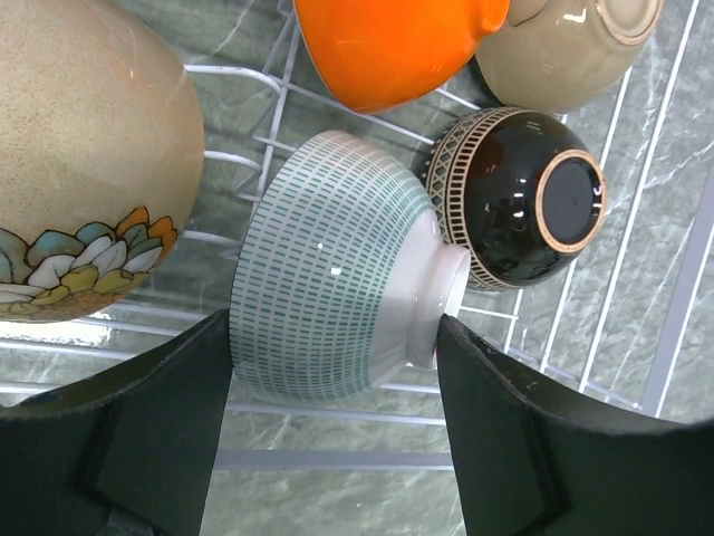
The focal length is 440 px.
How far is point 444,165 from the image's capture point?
23.8cm

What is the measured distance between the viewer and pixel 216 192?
0.761ft

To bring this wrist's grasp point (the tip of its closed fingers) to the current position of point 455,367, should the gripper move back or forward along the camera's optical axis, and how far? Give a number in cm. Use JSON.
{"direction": "back", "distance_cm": 2.7}

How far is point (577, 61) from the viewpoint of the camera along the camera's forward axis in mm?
229

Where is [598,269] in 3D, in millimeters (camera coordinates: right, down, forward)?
(205, -1, 366)

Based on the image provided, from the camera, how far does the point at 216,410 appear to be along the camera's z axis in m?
0.127

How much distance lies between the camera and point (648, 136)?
36.5cm

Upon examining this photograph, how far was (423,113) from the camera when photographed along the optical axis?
274mm

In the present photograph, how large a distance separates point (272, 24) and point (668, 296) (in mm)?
419

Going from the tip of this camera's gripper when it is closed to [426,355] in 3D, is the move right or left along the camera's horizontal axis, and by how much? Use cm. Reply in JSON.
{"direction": "right", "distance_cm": 3.0}

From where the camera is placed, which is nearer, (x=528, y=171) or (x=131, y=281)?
(x=131, y=281)

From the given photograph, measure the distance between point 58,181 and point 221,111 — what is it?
5.33 inches

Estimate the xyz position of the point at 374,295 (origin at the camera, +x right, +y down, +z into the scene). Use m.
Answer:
(0.006, 0.008, 0.135)

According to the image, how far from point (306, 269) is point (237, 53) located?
6.08 inches

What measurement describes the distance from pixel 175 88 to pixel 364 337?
98 millimetres

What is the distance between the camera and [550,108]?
262 millimetres

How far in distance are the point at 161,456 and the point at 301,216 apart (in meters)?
0.073

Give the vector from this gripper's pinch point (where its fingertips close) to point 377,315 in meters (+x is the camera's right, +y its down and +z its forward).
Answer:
(0.013, -0.004, -0.012)

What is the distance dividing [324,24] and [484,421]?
0.136m

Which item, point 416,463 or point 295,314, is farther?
point 416,463

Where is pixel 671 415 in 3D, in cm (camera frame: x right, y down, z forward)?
(32.8, 15.1, 44.8)

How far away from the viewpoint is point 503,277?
0.243m

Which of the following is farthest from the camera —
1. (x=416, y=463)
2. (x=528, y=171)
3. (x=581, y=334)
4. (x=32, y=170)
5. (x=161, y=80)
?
(x=581, y=334)

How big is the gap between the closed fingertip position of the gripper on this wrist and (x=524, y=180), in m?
0.128

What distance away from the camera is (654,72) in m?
0.355

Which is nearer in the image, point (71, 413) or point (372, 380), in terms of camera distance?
point (71, 413)

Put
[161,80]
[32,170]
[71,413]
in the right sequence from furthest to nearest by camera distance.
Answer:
[161,80] → [32,170] → [71,413]
